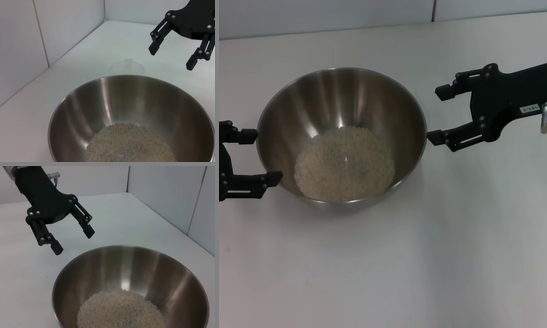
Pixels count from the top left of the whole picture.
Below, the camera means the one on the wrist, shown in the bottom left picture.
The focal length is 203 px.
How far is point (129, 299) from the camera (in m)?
0.38
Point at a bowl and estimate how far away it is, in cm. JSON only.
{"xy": [134, 263], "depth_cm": 39.9}
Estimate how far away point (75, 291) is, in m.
0.35
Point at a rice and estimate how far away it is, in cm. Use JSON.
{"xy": [121, 309], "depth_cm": 35.6}
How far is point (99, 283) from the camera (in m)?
0.39
